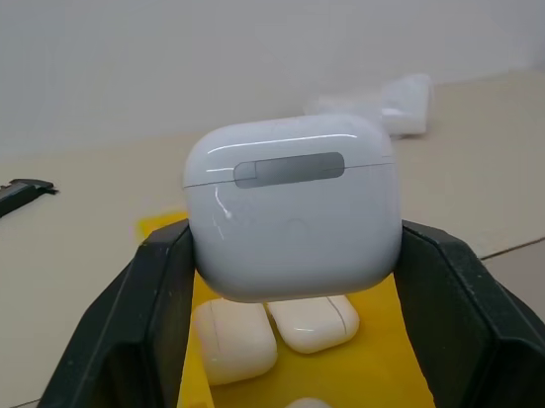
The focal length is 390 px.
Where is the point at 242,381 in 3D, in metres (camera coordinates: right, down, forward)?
(-0.014, 0.088, 0.188)

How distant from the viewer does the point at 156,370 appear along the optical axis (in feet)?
0.21

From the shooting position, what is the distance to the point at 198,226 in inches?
3.54

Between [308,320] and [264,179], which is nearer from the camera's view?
[264,179]

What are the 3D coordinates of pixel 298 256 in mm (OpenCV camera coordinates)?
(6, 12, 89)

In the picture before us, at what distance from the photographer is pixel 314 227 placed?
0.09m

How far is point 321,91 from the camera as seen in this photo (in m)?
0.61

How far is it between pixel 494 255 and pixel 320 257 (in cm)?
24.4

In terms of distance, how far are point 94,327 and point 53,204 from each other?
1.184ft

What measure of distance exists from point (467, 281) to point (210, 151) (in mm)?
58

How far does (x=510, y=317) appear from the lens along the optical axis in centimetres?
6.2

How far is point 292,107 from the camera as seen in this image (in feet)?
1.99

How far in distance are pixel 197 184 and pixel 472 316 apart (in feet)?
0.20

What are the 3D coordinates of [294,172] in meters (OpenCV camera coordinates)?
(0.005, -0.007, 0.087)

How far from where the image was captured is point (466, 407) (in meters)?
0.07

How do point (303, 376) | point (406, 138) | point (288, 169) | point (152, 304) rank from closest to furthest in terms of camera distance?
point (152, 304)
point (288, 169)
point (303, 376)
point (406, 138)

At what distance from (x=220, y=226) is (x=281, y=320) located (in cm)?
13.4

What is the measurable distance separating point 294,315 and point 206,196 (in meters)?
0.14

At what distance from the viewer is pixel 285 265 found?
0.09m

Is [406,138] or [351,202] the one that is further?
[406,138]

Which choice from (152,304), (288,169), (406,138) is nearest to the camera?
(152,304)

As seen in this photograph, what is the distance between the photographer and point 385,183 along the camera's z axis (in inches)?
3.49

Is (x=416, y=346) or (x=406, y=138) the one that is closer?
(x=416, y=346)
